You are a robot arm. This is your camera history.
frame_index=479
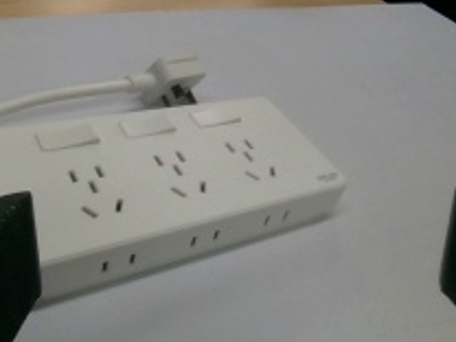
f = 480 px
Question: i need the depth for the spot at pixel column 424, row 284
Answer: 0.261 m from the camera.

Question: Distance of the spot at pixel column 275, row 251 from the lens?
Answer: Depth: 0.249 m.

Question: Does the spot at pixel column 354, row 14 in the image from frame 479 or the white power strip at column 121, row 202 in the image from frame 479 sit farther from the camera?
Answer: The spot at pixel column 354, row 14 in the image from frame 479.

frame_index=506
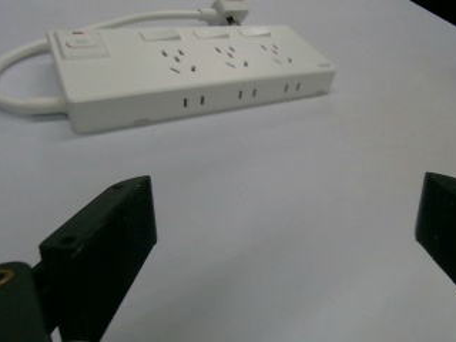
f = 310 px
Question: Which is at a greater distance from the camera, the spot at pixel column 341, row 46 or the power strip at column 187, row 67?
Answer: It would be the spot at pixel column 341, row 46.

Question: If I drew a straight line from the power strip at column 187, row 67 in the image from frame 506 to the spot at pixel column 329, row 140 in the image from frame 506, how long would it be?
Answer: 0.120 m or so.

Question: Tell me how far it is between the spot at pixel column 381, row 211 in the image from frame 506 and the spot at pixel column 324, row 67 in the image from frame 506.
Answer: 0.137 m

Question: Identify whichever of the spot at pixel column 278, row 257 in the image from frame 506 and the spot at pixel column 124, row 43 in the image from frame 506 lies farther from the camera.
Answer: The spot at pixel column 124, row 43 in the image from frame 506.

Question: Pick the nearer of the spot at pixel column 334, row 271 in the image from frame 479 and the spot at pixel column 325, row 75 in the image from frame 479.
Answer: That would be the spot at pixel column 334, row 271 in the image from frame 479.

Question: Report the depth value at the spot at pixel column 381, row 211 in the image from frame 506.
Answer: The camera is 0.193 m from the spot at pixel column 381, row 211 in the image from frame 506.

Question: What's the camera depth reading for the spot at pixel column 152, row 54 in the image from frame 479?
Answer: Estimated at 0.367 m.

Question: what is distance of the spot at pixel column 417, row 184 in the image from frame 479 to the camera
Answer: Maybe 0.331 m.

